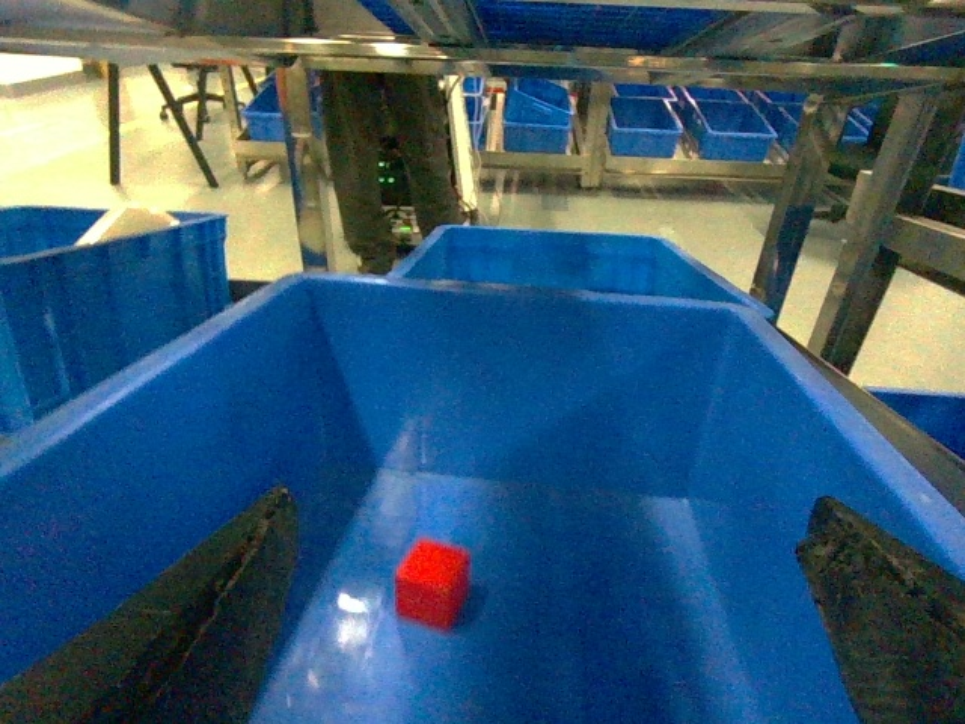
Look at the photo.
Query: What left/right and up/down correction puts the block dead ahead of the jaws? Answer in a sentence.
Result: Adjust 5 cm to the left and 22 cm down.
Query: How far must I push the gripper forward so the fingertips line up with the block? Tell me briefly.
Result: Around 18 cm forward.
